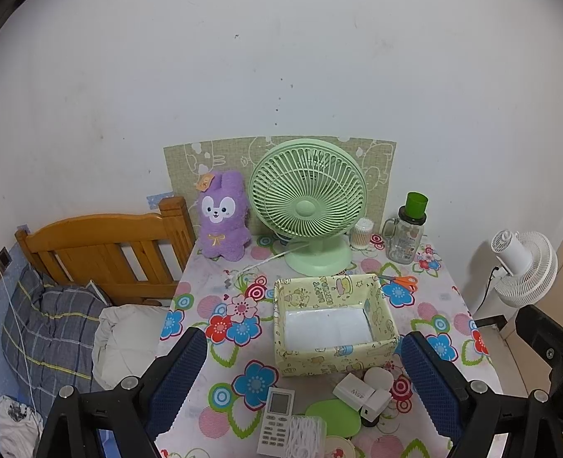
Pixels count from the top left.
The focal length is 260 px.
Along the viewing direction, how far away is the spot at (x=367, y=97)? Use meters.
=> 0.522 m
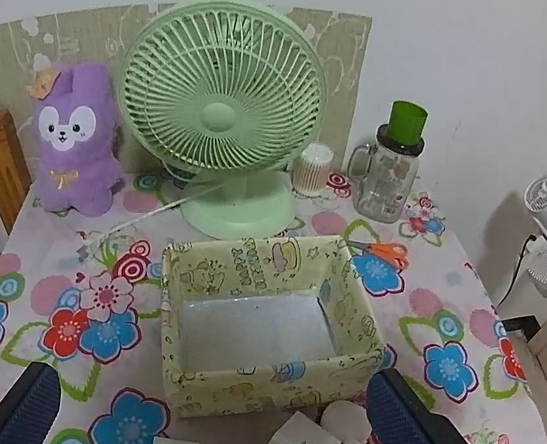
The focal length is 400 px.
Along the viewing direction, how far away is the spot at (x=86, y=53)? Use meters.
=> 0.506 m
